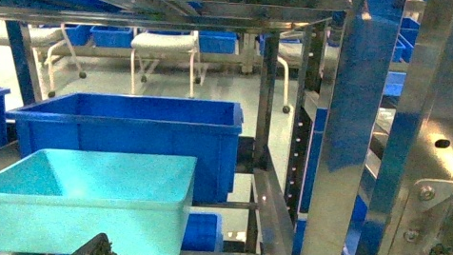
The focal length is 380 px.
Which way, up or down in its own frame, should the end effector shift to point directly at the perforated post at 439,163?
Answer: down
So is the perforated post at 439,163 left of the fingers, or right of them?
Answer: right
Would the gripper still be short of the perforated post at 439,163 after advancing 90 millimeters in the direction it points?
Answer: yes
